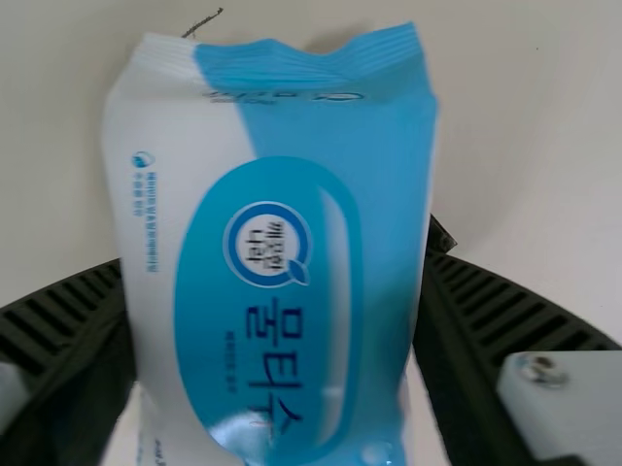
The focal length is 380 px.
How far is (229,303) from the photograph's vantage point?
3.40 inches

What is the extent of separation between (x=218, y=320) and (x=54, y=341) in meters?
0.033

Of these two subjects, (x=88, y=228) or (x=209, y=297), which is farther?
(x=88, y=228)

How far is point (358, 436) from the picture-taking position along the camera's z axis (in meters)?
0.096

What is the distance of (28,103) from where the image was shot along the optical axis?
130mm

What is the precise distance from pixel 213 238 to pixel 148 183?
0.062 feet

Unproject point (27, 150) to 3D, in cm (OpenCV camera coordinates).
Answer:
(-10.1, -2.7, 13.4)

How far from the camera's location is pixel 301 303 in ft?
0.286

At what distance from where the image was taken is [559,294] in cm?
13.7

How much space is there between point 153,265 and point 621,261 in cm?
15.4

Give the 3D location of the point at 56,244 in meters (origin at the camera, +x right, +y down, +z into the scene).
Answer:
(-0.095, 0.006, 0.141)

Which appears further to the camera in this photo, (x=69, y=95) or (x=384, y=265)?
(x=69, y=95)

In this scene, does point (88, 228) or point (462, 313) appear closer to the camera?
point (462, 313)

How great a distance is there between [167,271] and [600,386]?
85mm

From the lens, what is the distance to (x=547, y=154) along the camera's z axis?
0.414 ft

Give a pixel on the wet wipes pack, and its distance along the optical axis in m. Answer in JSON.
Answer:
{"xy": [282, 262], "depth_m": 0.085}

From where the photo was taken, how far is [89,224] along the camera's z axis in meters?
0.138

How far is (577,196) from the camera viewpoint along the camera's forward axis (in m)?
0.129
